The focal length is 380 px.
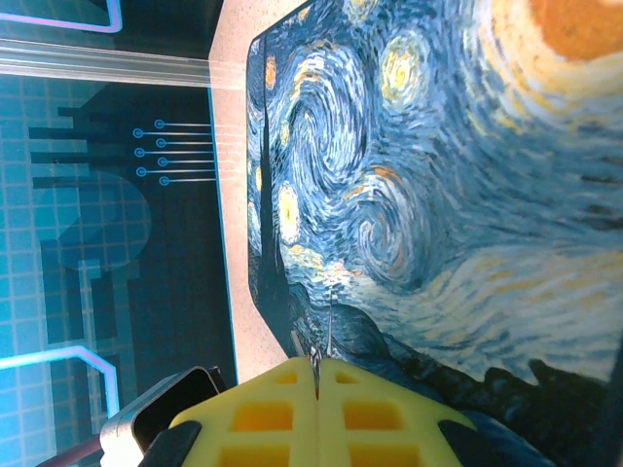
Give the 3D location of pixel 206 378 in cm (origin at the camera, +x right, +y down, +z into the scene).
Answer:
(-4.9, 6.5, 17.5)

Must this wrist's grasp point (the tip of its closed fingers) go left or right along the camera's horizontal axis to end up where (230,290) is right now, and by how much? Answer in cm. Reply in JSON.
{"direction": "left", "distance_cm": 14.7}

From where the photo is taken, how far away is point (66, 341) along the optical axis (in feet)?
2.079

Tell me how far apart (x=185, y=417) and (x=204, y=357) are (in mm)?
710

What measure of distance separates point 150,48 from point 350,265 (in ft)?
2.431

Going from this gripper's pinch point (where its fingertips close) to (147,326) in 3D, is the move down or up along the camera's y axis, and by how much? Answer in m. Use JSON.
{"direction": "down", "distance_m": 0.126}

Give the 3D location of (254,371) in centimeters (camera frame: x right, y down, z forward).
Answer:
(-8.4, 19.2, 54.6)

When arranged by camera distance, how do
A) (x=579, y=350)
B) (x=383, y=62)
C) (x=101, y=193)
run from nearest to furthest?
1. (x=579, y=350)
2. (x=383, y=62)
3. (x=101, y=193)

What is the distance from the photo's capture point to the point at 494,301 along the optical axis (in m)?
0.059

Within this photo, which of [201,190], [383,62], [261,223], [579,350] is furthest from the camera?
[201,190]

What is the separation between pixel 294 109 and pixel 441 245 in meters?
0.076

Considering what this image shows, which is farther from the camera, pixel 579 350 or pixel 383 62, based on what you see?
pixel 383 62

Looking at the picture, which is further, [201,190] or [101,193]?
[201,190]

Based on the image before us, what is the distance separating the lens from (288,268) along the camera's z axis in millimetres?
139

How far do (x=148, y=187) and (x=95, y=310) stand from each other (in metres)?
0.237

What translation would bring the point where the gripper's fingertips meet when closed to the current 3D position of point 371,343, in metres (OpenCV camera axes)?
(0.013, -0.008, 0.001)

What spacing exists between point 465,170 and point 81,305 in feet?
2.402

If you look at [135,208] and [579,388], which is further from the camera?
[135,208]

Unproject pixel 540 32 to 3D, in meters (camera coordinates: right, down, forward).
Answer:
(0.029, -0.026, 0.047)

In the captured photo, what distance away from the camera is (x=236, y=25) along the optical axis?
491mm

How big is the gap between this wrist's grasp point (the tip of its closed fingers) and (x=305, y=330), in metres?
0.039

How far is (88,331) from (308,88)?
0.689m

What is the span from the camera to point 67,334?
0.635 metres

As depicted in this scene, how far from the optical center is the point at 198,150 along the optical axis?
75.0cm

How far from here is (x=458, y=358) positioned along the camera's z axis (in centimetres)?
6.8

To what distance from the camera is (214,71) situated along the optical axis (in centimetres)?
64.8

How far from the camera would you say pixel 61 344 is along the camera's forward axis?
24.82 inches
